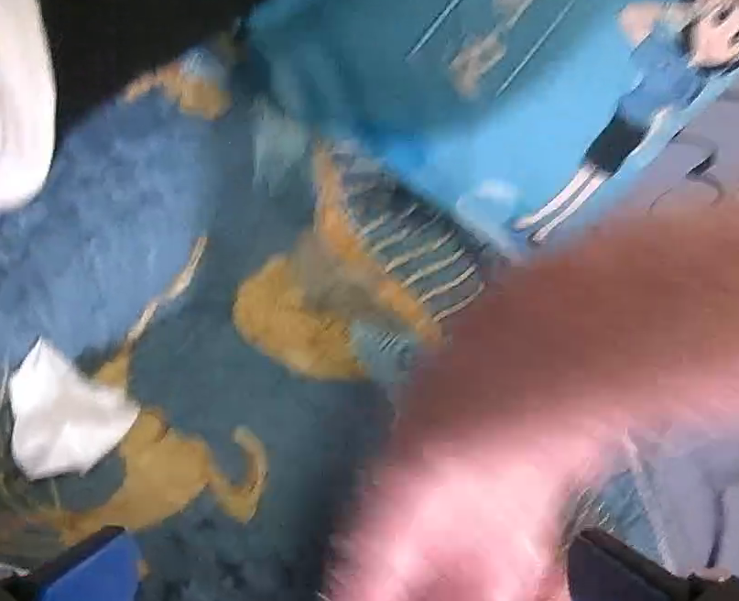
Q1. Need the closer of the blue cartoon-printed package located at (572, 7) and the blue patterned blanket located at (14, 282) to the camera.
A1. blue patterned blanket

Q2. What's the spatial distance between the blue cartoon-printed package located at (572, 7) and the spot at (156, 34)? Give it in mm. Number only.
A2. 221

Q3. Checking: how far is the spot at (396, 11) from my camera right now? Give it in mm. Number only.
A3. 289

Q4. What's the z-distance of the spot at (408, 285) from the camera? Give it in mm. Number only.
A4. 419

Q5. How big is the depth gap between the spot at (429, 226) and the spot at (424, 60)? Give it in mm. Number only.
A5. 145

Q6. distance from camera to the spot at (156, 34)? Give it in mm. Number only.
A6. 166

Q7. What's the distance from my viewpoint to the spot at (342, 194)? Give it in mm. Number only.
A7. 399

